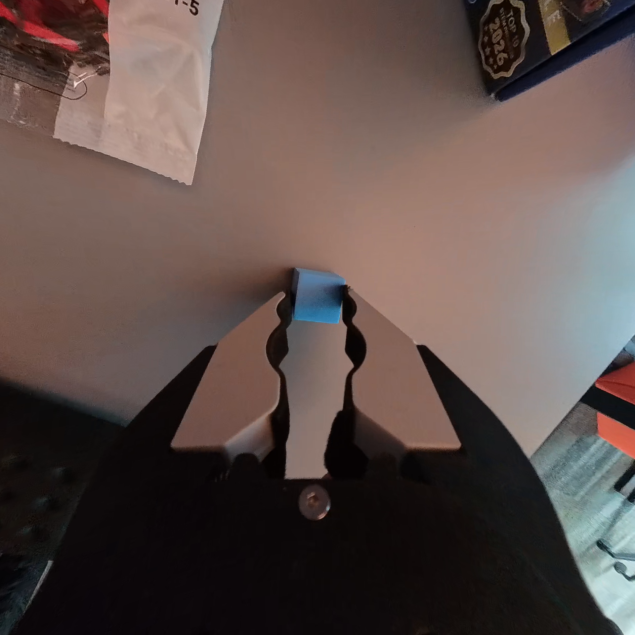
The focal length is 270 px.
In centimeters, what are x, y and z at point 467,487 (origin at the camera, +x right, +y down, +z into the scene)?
(3.1, 3.5, 5.5)

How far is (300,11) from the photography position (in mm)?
124

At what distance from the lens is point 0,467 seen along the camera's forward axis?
0.136m

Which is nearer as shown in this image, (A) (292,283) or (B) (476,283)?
(A) (292,283)

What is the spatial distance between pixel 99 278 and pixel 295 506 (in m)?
0.152

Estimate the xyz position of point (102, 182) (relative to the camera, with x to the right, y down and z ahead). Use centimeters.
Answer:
(-10.3, -6.5, 12.8)

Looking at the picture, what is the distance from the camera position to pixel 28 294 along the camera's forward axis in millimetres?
135

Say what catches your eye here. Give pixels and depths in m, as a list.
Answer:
- tabletop [378, 192]: 0.154 m
- small blue cube [317, 302]: 0.139 m
- bench [378, 172]: 0.151 m

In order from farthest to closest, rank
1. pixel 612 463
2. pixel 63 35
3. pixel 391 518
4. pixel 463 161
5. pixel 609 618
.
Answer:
pixel 609 618 → pixel 612 463 → pixel 463 161 → pixel 63 35 → pixel 391 518

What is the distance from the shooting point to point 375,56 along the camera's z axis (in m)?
0.134

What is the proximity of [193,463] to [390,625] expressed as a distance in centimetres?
4.5

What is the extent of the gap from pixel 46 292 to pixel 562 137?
307 millimetres

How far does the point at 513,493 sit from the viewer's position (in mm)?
54

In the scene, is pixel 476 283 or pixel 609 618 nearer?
pixel 476 283

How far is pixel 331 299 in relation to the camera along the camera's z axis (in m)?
0.140

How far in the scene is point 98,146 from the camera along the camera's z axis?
11.7 cm

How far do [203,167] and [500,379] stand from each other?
25.0cm

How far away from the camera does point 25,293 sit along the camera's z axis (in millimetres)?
134
